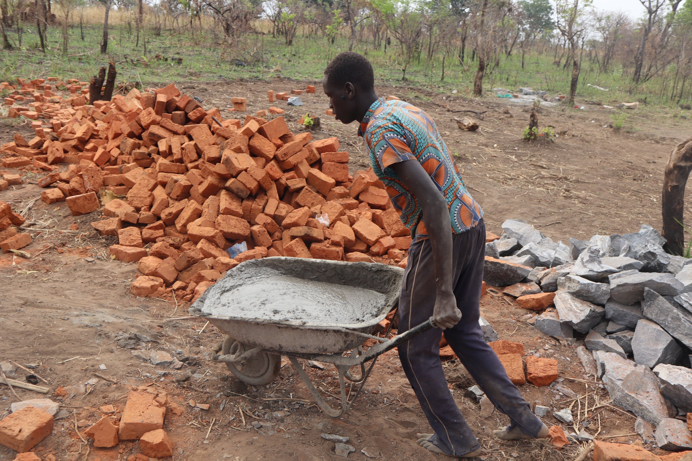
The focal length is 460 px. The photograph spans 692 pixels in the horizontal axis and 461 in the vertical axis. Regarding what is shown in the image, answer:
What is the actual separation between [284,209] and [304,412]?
2.26 meters

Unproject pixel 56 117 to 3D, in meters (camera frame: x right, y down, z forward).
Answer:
(-4.80, -1.87, 7.70)

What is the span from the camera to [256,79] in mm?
11258

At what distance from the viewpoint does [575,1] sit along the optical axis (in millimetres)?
12469

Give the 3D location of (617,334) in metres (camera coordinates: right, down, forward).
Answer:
(1.95, 0.75, 3.33)

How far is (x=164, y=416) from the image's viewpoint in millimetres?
2445

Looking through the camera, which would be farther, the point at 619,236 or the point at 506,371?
the point at 619,236

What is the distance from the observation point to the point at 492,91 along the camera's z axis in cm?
1404

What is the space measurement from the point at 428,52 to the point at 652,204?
11.7 meters

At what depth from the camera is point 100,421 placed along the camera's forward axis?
7.30 ft

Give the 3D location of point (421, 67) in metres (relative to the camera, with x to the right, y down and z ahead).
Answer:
(2.70, -5.88, 16.70)

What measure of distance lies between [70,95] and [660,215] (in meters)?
10.9

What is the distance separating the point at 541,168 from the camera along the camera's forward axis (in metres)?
8.02

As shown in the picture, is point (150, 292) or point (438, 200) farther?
point (150, 292)

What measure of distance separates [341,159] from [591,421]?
11.2 ft

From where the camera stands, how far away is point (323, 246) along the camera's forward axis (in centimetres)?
432

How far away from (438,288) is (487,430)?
1.17m

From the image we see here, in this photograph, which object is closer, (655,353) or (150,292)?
(655,353)

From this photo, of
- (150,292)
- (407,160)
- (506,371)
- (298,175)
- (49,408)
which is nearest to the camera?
(407,160)

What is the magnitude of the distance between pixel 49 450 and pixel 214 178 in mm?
2852

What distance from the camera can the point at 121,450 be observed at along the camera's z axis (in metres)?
2.25

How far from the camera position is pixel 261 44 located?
14.8 m

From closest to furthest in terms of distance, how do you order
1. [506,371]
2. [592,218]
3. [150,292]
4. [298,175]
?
[506,371] → [150,292] → [298,175] → [592,218]
